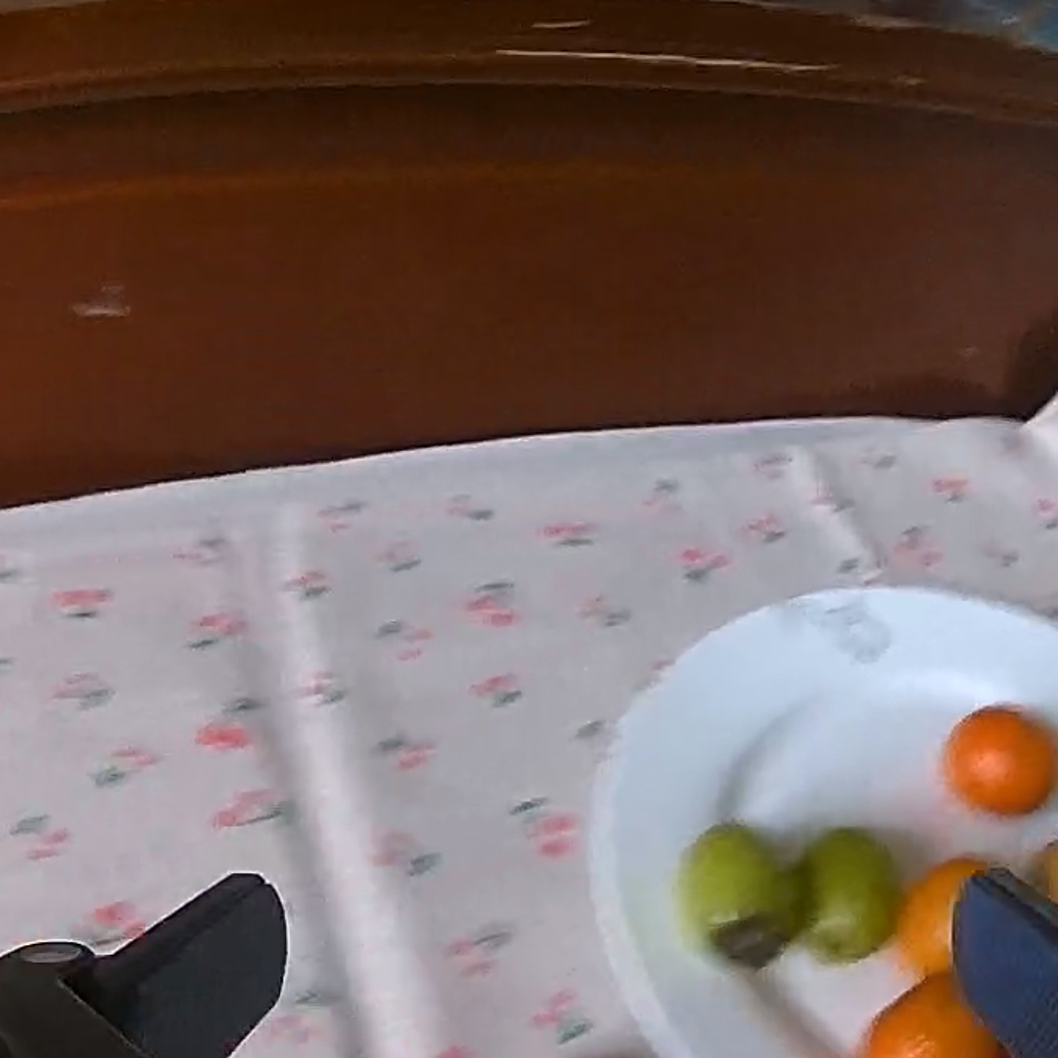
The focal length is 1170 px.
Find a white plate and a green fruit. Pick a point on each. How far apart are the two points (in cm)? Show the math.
White plate: at (808, 714), depth ≈ 32.8 cm
Green fruit: at (739, 897), depth ≈ 25.1 cm
Offset in the image plane ≈ 4.3 cm
Depth offset = 32.8 - 25.1 = 7.7 cm
Straight-line distance = √(offset in the image plane² + depth offset²) = √(4.3² + 7.7²) = 8.8 cm
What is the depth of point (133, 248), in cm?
30.3
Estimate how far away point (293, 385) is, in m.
0.356
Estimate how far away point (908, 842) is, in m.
0.302
